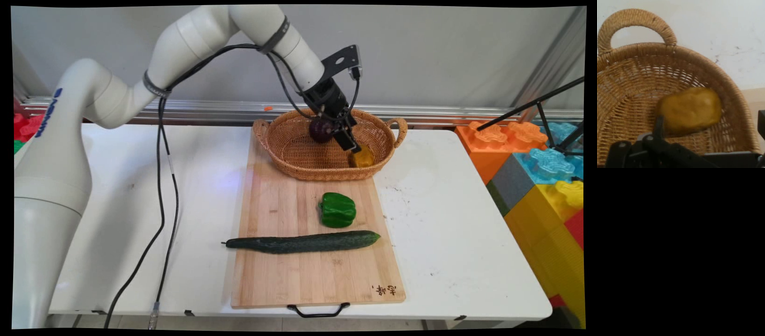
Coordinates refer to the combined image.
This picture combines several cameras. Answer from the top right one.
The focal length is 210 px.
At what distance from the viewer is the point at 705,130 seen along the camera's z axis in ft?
1.019

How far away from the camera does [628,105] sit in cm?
33.8

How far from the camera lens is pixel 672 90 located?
0.340 metres

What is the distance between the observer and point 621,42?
1.336 ft

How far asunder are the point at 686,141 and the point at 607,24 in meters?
0.192

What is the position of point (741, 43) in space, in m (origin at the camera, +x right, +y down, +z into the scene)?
(0.107, -0.073, 0.384)

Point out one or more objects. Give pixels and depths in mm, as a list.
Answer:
- yellow potato (690, 110): 272 mm

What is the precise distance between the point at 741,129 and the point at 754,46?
7.02 inches

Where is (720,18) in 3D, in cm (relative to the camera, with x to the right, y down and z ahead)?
(7.5, -12.4, 40.7)

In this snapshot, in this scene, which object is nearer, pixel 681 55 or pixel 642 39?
pixel 681 55

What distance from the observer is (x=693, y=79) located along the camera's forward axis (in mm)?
322

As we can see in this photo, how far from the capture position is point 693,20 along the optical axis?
16.18 inches

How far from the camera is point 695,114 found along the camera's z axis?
0.271 meters

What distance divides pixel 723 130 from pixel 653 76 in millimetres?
137

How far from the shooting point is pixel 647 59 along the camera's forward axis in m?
0.316

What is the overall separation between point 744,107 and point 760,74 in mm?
129

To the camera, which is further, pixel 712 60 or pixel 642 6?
pixel 642 6

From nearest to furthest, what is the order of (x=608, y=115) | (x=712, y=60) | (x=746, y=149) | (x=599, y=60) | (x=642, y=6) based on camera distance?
(x=746, y=149) < (x=599, y=60) < (x=608, y=115) < (x=712, y=60) < (x=642, y=6)
